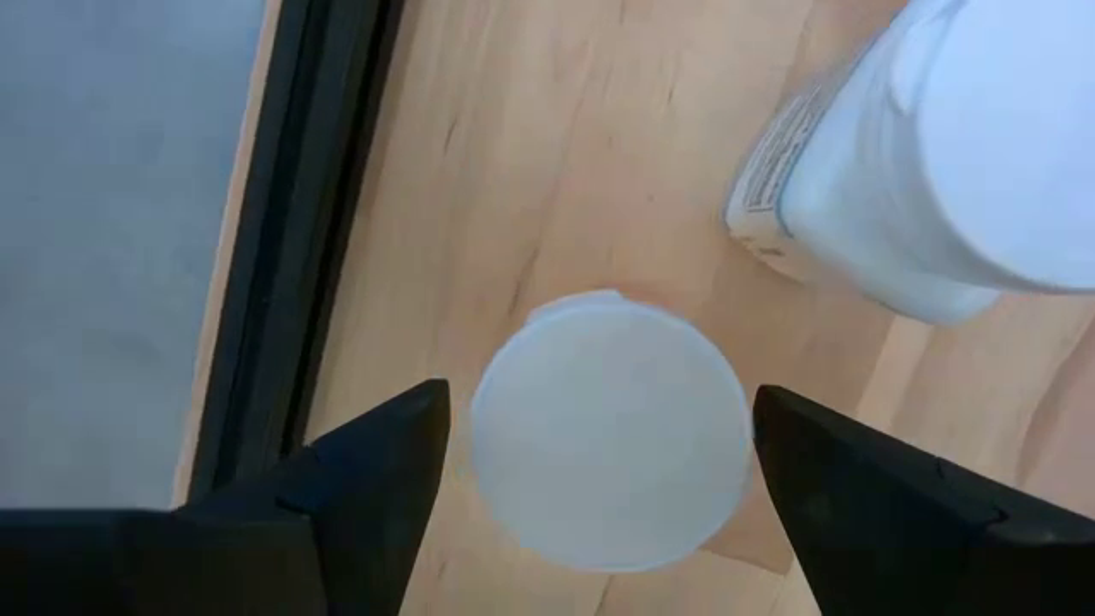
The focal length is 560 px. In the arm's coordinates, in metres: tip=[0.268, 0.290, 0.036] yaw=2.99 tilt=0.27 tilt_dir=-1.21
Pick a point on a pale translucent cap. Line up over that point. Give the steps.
Pale translucent cap: at (611, 426)
Where the gripper would land: (603, 409)
Offset right in the picture ≈ 0.002 m
Offset up in the picture ≈ 0.004 m
Picture right, in the arm's axes = (cos(yaw), sin(yaw)) = (cos(2.99), sin(2.99)) = (-0.989, 0.151)
Picture up, in the arm's axes = (-sin(yaw), cos(yaw)) = (-0.151, -0.989)
Move = offset right × picture right + offset up × picture up = 0.002 × (-0.989, 0.151) + 0.004 × (-0.151, -0.989) = (-0.003, -0.004) m
Target = tip + move = (0.268, 0.290) + (-0.003, -0.004) = (0.265, 0.286) m
Distance to move = √((-0.003)² + (-0.004)²) = 0.005 m
Lined up already (within 0.02 m)? 0.005 < 0.02, so yes
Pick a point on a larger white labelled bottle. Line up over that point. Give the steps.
Larger white labelled bottle: at (933, 163)
Where the gripper would land: (603, 409)
Offset right in the picture ≈ 0.037 m
Offset up in the picture ≈ 0.040 m
Picture right, in the arm's axes = (cos(yaw), sin(yaw)) = (cos(2.99), sin(2.99)) = (-0.989, 0.151)
Picture up, in the arm's axes = (-sin(yaw), cos(yaw)) = (-0.151, -0.989)
Move = offset right × picture right + offset up × picture up = 0.037 × (-0.989, 0.151) + 0.040 × (-0.151, -0.989) = (-0.043, -0.034) m
Target = tip + move = (0.268, 0.290) + (-0.043, -0.034) = (0.225, 0.256) m
Distance to move = √((-0.043)² + (-0.034)²) = 0.055 m
Lined up already (within 0.02 m)? 0.055 ≥ 0.02, so no
